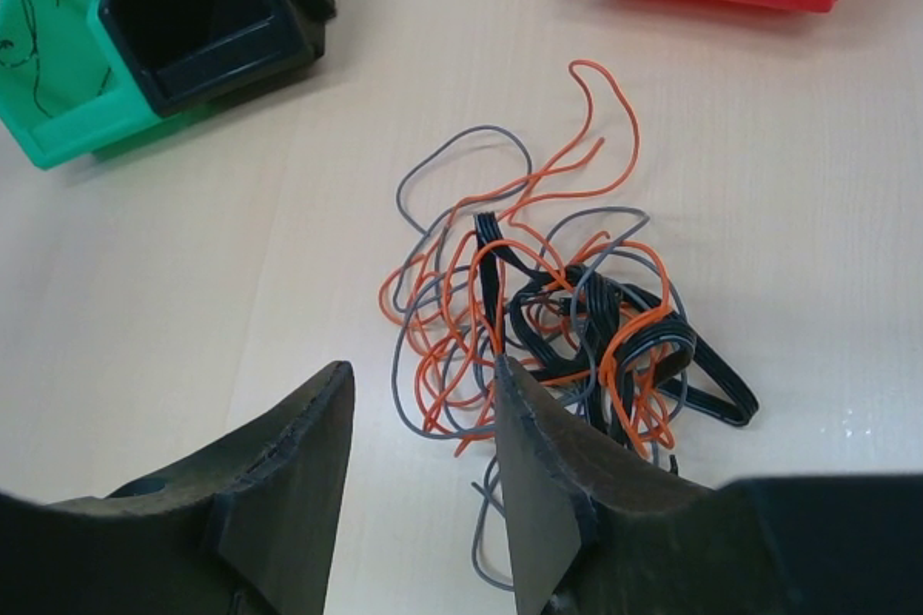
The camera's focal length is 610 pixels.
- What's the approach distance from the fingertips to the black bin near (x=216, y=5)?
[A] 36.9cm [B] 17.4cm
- A
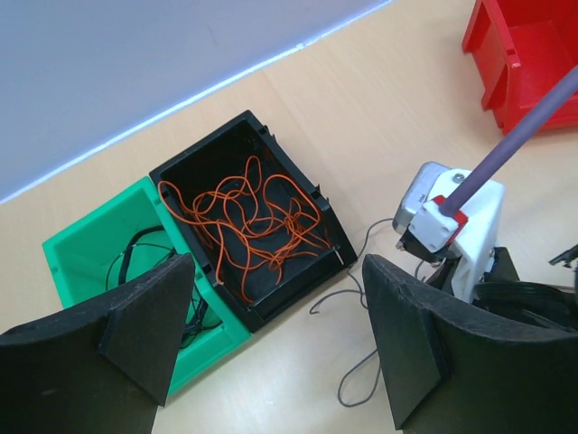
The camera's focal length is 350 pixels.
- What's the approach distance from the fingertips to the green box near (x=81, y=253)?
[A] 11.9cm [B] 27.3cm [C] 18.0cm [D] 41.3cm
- A
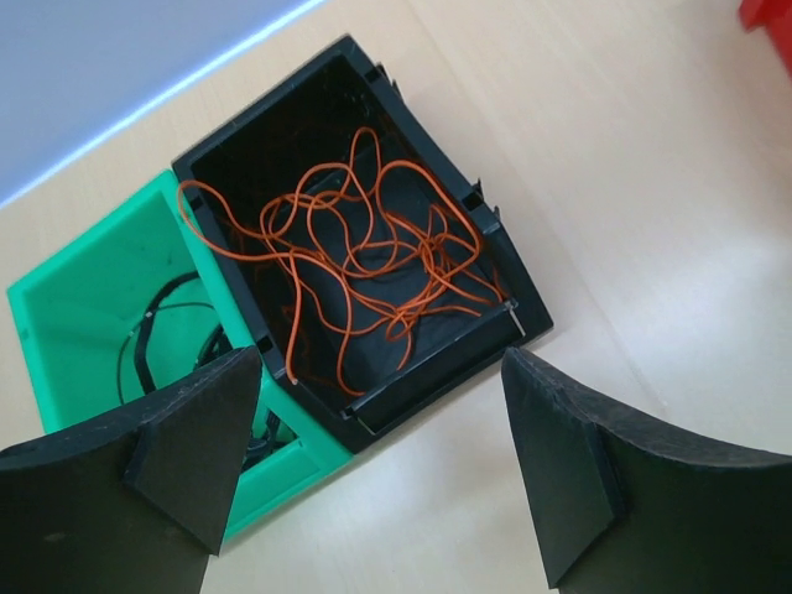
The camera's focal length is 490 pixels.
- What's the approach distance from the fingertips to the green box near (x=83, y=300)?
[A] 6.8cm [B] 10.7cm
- B
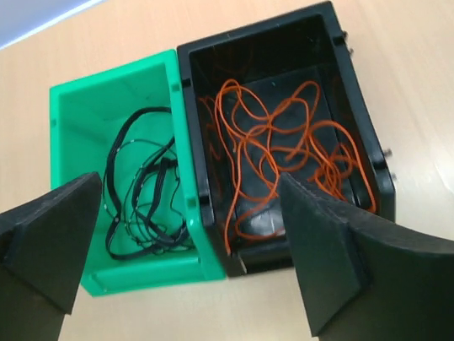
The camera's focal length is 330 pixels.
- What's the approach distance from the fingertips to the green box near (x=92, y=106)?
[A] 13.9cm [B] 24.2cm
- A
